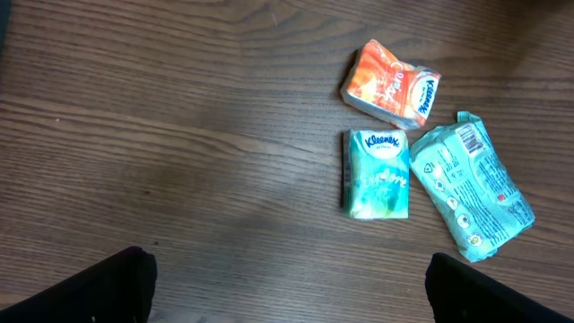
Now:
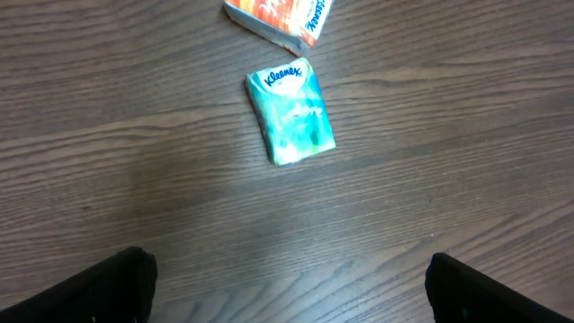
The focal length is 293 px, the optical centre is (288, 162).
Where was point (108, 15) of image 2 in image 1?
[235, 42]
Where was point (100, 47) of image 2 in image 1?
[217, 64]
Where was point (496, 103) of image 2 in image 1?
[539, 237]
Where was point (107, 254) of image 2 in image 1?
[146, 240]
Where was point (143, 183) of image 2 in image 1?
[203, 190]
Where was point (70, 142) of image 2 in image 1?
[159, 131]
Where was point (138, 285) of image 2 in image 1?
on the gripper
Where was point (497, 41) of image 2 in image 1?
[557, 182]
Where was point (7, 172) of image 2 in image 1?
[98, 138]
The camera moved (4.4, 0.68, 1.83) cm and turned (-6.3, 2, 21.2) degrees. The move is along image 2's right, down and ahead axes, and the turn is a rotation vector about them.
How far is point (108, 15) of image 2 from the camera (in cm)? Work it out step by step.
Match in image 1: (235, 42)
Lens distortion: small
Corrected for the turn = (235, 42) rotated by (6.3, -2, -21.2) degrees = (173, 33)
Shift in x = 173 - 108 = 65 px
Pixels from centre = 173 - 288 = -115 px
Depth = (focal length * move right - pixels from centre * move ahead) / shift = (293 * 4.4 - (-115) * 1.83) / 65 = (1289.2 - (-210.45)) / 65 = 1499.65 / 65 = 23.1 cm
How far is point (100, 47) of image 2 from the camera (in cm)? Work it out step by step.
Match in image 1: (217, 64)
Lens distortion: small
Corrected for the turn = (217, 64) rotated by (6.3, -2, -21.2) degrees = (165, 63)
Shift in x = 165 - 100 = 65 px
Pixels from centre = 165 - 288 = -123 px
Depth = (focal length * move right - pixels from centre * move ahead) / shift = (293 * 4.4 - (-123) * 1.83) / 65 = (1289.2 - (-225.09)) / 65 = 1514.29 / 65 = 23.3 cm
